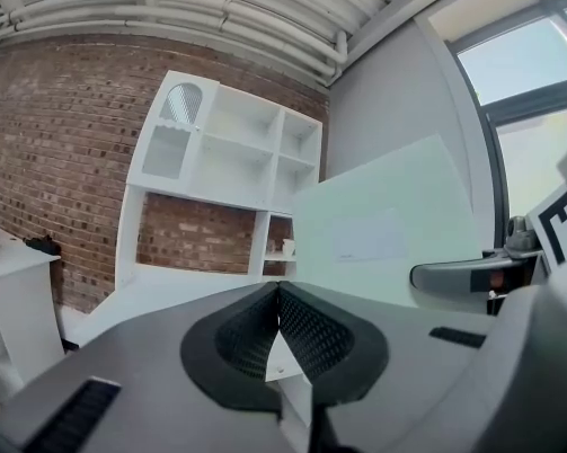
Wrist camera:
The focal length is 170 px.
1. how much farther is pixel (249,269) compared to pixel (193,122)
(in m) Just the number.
0.397
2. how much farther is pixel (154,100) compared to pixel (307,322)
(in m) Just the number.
0.488
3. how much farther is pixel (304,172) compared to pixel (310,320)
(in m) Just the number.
1.021
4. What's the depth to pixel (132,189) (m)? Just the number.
0.625
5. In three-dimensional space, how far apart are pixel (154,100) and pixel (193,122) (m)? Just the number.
0.241
